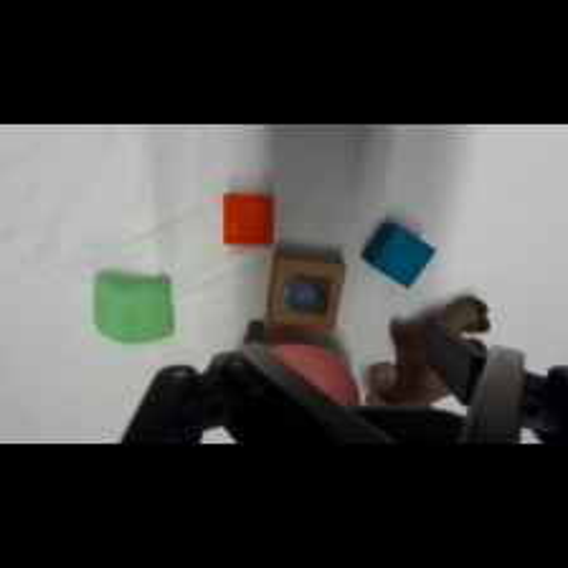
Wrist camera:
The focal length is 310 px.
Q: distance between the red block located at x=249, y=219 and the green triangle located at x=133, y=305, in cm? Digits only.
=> 18.2
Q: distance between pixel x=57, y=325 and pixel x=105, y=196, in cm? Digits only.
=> 19.5
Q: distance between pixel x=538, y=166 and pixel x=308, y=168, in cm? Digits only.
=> 29.0
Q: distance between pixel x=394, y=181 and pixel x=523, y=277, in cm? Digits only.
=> 23.0
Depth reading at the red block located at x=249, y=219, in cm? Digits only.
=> 34.5
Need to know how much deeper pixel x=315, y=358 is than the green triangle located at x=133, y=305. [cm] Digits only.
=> 5.9
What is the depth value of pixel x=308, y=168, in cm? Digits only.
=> 37.8
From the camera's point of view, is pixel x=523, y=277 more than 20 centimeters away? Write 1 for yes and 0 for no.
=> 1
